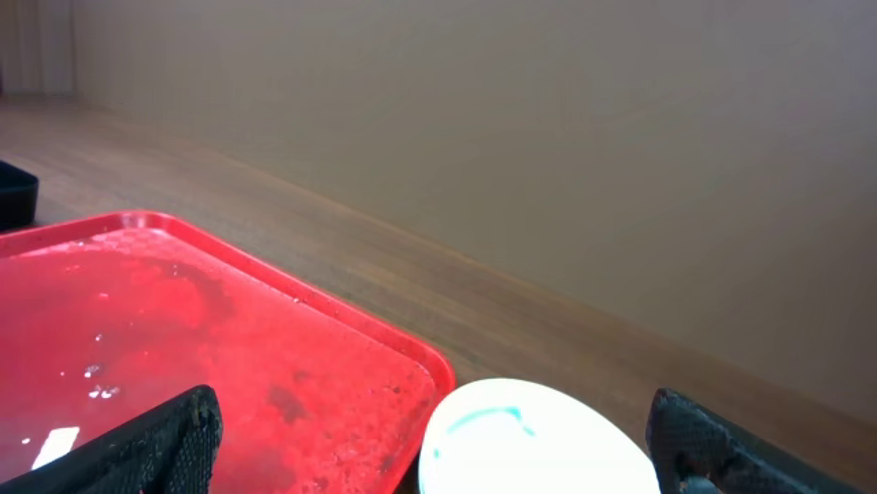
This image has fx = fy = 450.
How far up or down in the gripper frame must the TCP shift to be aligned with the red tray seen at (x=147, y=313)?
13.3 cm down
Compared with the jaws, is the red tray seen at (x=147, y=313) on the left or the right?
Left
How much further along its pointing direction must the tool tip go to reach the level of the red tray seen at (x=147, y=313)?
Around 23.7 cm
